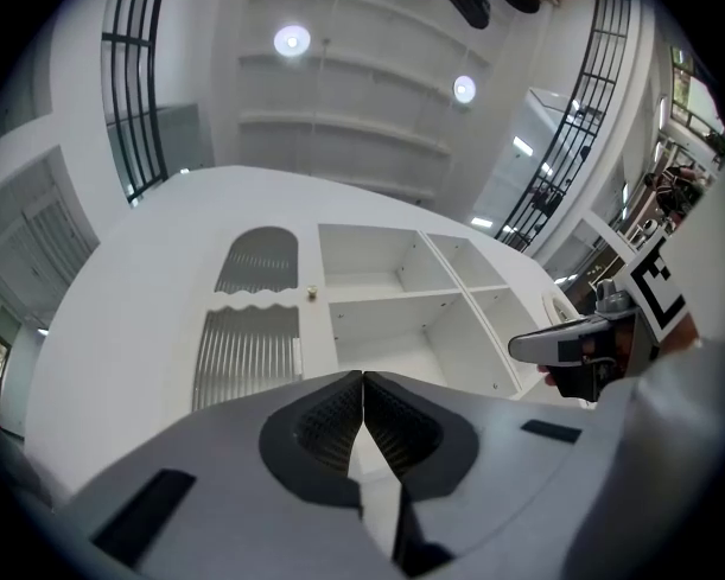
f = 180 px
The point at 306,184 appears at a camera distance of 135.2 centimetres.
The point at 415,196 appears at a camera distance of 477.4 centimetres.
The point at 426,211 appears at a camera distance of 153.3 centimetres.
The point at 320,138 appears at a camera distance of 313.4 centimetres.
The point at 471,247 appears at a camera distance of 73.5 centimetres.
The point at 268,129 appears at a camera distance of 266.2 centimetres.
